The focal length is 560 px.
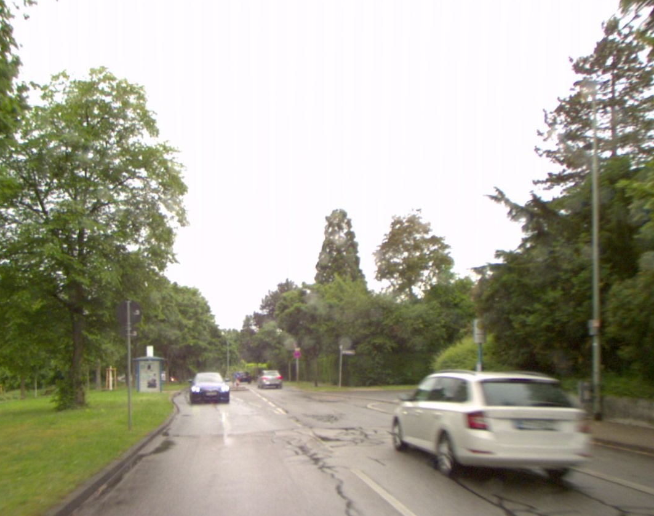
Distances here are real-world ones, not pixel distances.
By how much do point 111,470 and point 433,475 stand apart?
16.1 ft

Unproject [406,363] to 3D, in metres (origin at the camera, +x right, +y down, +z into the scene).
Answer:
(5.15, 7.33, 39.08)

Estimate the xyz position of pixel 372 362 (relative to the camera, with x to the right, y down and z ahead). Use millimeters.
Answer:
(2915, 7403, 39394)

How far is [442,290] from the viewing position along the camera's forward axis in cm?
4127

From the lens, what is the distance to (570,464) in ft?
18.4

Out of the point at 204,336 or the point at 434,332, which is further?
the point at 204,336

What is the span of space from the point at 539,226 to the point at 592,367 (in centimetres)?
442

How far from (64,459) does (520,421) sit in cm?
700

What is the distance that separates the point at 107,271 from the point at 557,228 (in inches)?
650

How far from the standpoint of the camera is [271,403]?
24885mm

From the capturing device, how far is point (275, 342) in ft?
203

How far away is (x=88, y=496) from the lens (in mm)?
6180

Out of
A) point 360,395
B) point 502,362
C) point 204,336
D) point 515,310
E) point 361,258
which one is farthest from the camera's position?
point 204,336

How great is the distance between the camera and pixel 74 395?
19.9m

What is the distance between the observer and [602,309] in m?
15.9

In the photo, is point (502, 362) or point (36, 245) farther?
point (502, 362)

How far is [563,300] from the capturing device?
58.7ft

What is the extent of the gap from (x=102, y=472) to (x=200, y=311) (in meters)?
54.7

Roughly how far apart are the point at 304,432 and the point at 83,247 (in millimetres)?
12372

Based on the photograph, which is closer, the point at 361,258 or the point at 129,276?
the point at 129,276

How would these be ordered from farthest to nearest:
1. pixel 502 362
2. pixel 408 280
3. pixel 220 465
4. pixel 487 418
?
pixel 408 280 > pixel 502 362 > pixel 220 465 > pixel 487 418

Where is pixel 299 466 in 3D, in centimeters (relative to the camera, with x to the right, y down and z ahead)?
(-48, 347, 895)

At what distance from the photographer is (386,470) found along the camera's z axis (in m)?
8.71
